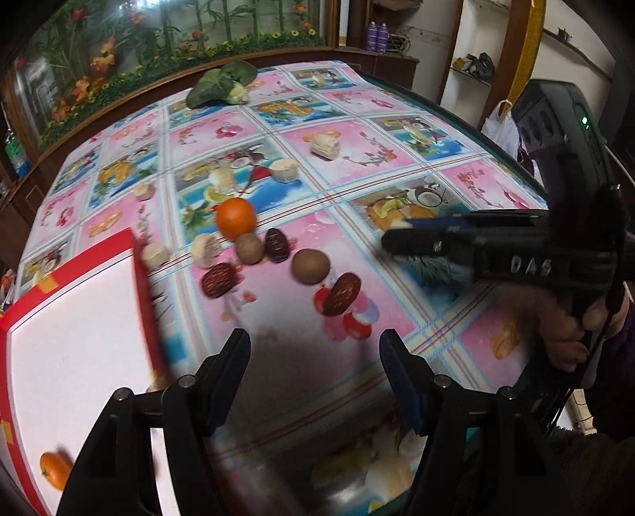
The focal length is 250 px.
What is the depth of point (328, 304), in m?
0.155
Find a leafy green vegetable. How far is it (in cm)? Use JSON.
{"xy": [214, 85], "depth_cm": 32.4}
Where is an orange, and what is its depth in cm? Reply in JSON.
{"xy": [237, 214], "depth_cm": 16.8}
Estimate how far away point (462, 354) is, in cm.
13.9
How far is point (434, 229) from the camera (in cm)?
12.6
